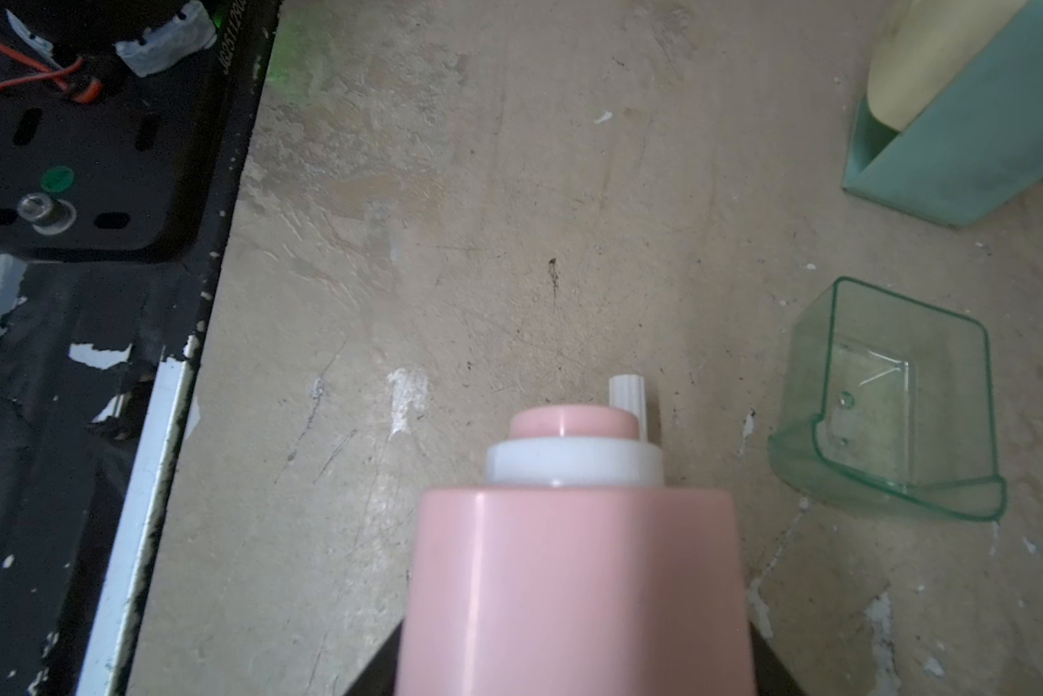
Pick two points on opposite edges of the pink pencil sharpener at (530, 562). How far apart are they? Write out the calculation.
True span ≈ 5.0 cm
Endpoints: (412, 562), (739, 562)
Apparent span = 739 - 412 = 327 px
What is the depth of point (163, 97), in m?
0.162
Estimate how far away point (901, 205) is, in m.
0.177
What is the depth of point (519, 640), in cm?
5.6
